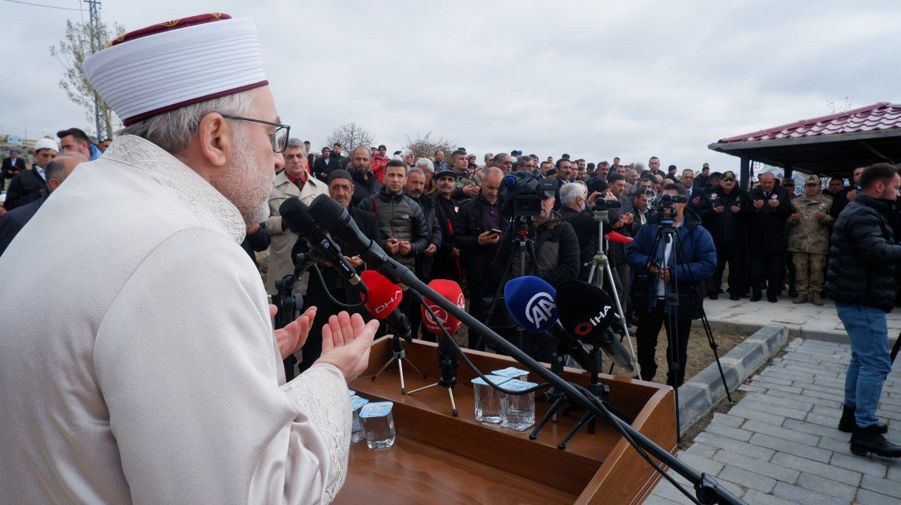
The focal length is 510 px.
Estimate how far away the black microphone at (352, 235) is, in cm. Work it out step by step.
Edge pixels: (311, 202), (378, 265)
True span parallel to the image plane: about 28.8 cm
Apparent span = sqrt((378 - 311)^2 + (265 - 202)^2) = 92 px
Distance = focal length * true span / apparent span = 510 * 28.8 / 92 = 159.7 cm
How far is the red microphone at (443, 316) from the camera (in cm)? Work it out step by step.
Edge pixels: (440, 279), (440, 334)
True span parallel to the image plane: about 27.3 cm
Apparent span = 334 - 279 = 55 px
Distance = focal length * true span / apparent span = 510 * 27.3 / 55 = 253.1 cm
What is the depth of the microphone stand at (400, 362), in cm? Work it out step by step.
Edge pixels: (396, 334), (373, 380)
True span parallel to the image plane: about 24.1 cm
Apparent span = sqrt((396 - 373)^2 + (380 - 334)^2) = 51 px
Distance = focal length * true span / apparent span = 510 * 24.1 / 51 = 241.0 cm
